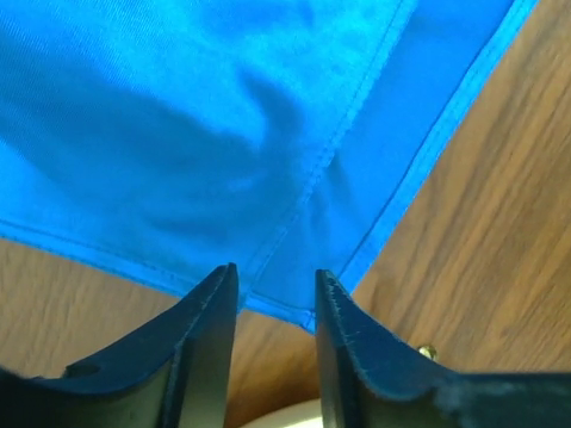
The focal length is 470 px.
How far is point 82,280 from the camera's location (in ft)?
0.593

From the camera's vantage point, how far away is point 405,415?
40 mm

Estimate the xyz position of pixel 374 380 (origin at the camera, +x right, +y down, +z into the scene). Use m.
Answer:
(0.012, 0.023, 0.064)

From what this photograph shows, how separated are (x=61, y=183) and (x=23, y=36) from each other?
50 mm

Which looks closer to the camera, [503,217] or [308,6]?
[308,6]

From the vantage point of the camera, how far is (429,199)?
19.0cm

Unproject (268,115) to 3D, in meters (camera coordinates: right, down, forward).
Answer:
(-0.006, -0.035, 0.163)

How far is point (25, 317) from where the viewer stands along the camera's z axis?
0.184 meters

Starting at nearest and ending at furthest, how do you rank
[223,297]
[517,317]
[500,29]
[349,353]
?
[349,353]
[223,297]
[500,29]
[517,317]

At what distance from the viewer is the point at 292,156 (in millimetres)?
171

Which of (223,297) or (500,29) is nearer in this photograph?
(223,297)

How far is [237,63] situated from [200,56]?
0.040 feet

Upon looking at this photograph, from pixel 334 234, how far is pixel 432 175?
46 mm

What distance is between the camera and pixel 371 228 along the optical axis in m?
0.191

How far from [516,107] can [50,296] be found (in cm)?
19.6

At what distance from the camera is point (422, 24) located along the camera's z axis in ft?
0.520

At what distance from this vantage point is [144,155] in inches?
6.34

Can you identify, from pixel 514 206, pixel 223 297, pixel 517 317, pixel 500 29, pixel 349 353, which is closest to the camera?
pixel 349 353

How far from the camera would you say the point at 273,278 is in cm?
19.3

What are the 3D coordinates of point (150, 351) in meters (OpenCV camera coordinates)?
(-0.024, 0.024, 0.084)

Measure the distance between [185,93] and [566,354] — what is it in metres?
0.237
